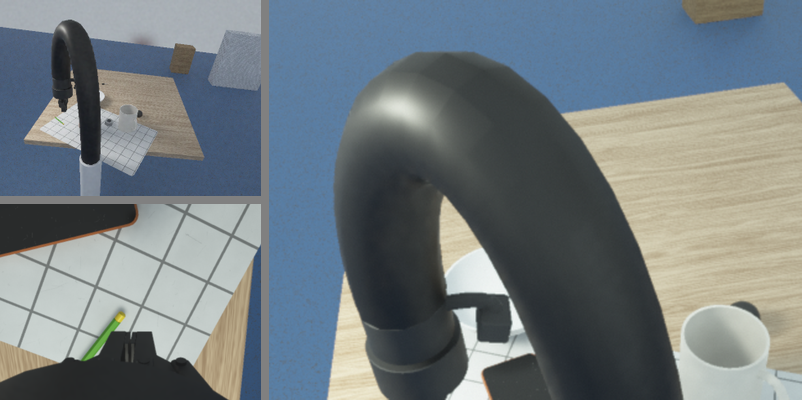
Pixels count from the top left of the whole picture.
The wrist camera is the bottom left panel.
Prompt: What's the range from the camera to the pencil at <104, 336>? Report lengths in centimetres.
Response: 24.2 centimetres.

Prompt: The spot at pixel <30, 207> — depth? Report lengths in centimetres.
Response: 21.2 centimetres.

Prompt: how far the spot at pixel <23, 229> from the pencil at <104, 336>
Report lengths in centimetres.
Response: 11.3 centimetres.

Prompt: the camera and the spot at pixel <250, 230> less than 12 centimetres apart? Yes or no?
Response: No.

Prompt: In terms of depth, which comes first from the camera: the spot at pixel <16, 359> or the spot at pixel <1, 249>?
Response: The spot at pixel <1, 249>.

